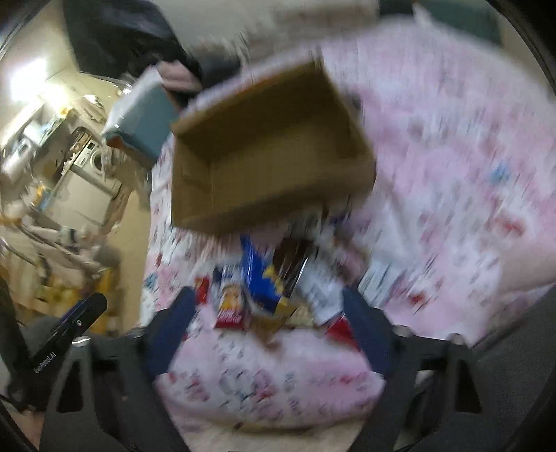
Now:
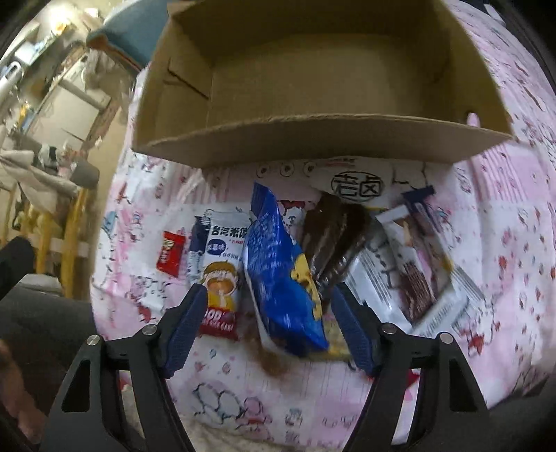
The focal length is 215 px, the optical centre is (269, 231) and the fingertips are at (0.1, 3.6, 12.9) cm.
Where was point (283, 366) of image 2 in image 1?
[276, 342]
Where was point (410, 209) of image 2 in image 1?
[336, 228]
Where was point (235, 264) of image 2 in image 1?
[238, 282]
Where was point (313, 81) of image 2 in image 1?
[272, 166]
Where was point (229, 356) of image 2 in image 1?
[242, 343]
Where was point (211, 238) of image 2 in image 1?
[224, 274]
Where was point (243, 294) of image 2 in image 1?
[244, 299]
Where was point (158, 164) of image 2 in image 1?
[184, 237]
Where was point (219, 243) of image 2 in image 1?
[228, 274]
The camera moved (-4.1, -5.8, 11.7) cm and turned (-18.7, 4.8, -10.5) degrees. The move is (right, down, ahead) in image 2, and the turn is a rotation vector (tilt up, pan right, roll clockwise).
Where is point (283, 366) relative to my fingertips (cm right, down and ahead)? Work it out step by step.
In image 1: (276, 342)
Lens distortion: noticeable, but triangulation still works here
With the camera's turn undone = (276, 342) rotated by (18.7, -4.8, 10.5) degrees = (246, 262)
Disparity in y = 262 − 366 = -104 px
Pixels from centre = 262 − 231 = 31 px
Depth = (focal length × move down − pixels from centre × move ahead) ÷ disparity = (215 × (-5.8) − 31 × 11.7) ÷ (-104) = (-1247 − 362.7) ÷ (-104) = -1609.7 ÷ (-104) = 15.5 cm
Right of the camera ≈ 1.2 cm
Down from the camera ≈ 11.4 cm
From the fingertips = (right, down, depth) − fingertips = (1.2, 11.4, 15.5) − (0.1, 3.6, 12.9) = (1.1, 7.8, 2.6) cm
Would closing now pinch that exact spot? no
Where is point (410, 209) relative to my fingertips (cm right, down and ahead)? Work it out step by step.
In image 1: (336, 228)
Lens distortion: too large to triangulate
Depth ≈ 13.9 cm
Right of the camera ≈ 10.9 cm
Down from the camera ≈ -1.7 cm
From the fingertips = (right, down, depth) − fingertips = (10.9, -1.7, 13.9) − (0.1, 3.6, 12.9) = (10.8, -5.3, 1.0) cm
Would closing now pinch that exact spot? no
